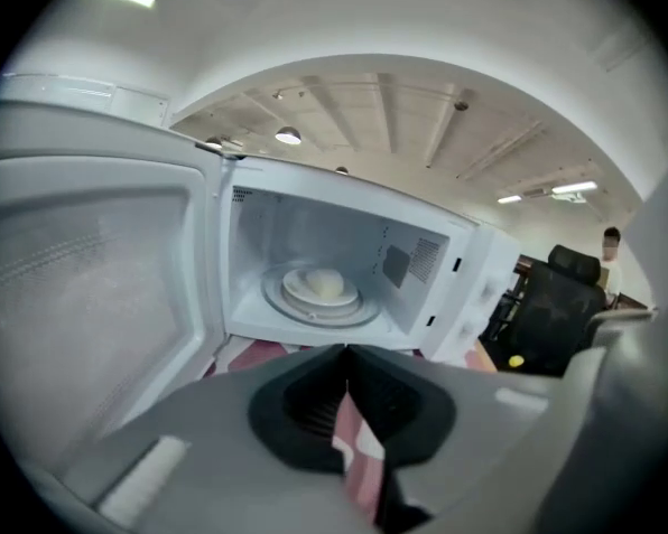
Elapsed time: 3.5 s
Query: Pixel column 232, row 224 and pixel column 258, row 142: which of them is farther from the lens?
Result: Pixel column 258, row 142
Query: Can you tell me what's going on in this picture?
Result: A gripper is in front of an open white microwave with a pale item on a dish inside, in a room with a black office chair and a person in the background.
Query: Could you check which is nearer to the camera, pixel column 355, row 289 or pixel column 406, row 324?
Result: Pixel column 406, row 324
Query: Looking at this photo, what's the depth of the point @ column 305, row 293? Use centimetres.
Result: Approximately 31.0 cm
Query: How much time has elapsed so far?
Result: 3.5 seconds
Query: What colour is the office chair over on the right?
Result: The office chair is black.
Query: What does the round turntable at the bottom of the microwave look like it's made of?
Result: Clear glass
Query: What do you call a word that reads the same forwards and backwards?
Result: A palindrome
